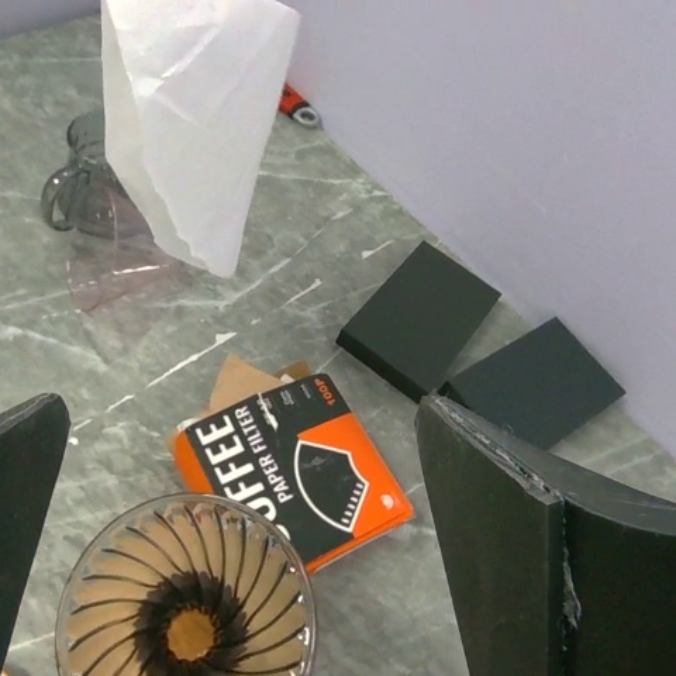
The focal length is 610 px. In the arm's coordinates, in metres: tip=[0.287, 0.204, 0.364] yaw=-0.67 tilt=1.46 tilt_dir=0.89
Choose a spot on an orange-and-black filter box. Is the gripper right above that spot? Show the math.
Orange-and-black filter box: at (276, 451)
Spot straight below the gripper: (191, 591)
Offset right in the image: about 0.061 m
Offset up in the image: about 0.120 m
Image right, in the arm's axes = (cos(yaw), sin(yaw)) = (cos(-0.67), sin(-0.67)) = (0.784, -0.621)
Image up, in the arm's axes = (-sin(yaw), cos(yaw)) = (0.621, 0.784)
Move = offset right * image right + offset up * image up = 0.061 * (0.784, -0.621) + 0.120 * (0.621, 0.784) = (0.122, 0.056) m
New position = tip + move = (0.287, 0.204) + (0.122, 0.056) = (0.409, 0.260) m
Length of the move = sqrt(0.122^2 + 0.056^2) = 0.134 m
Lined up (within 0.02 m)? 0.134 >= 0.02, so no
